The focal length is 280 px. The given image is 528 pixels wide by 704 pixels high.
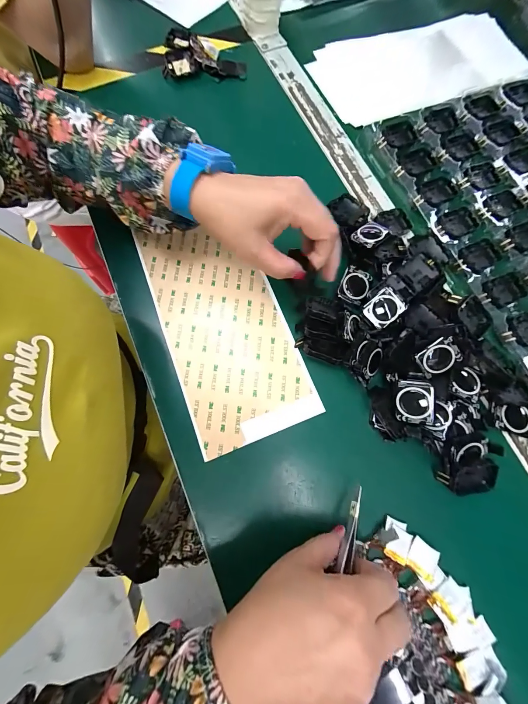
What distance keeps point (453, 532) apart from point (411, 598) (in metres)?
0.066

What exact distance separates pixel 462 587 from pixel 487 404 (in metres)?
0.159

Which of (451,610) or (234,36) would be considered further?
(234,36)

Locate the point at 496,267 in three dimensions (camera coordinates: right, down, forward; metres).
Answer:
(0.258, -0.097, 0.314)

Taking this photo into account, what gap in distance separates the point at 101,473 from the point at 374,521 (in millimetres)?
233

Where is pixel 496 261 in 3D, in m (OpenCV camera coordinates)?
(0.261, -0.104, 0.315)

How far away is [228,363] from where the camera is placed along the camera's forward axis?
0.953ft

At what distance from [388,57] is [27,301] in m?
0.616

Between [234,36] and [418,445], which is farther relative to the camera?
[234,36]

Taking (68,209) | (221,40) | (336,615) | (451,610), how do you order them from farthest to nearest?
(221,40), (68,209), (451,610), (336,615)

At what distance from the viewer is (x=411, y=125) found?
13.60 inches

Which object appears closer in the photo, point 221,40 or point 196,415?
point 196,415

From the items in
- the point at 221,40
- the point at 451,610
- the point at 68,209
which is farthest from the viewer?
the point at 221,40

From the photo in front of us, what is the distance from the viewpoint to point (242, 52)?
370mm

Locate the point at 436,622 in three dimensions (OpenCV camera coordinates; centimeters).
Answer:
(14.3, 22.3, 26.0)

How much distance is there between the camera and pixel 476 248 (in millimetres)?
318

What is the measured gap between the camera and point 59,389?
0.174 meters

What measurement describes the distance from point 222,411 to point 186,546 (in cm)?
28.9

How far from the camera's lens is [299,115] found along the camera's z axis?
1.169 feet

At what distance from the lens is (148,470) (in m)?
0.304

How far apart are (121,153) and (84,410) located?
0.201 m

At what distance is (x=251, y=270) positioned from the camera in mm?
308

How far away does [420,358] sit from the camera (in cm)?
26.4
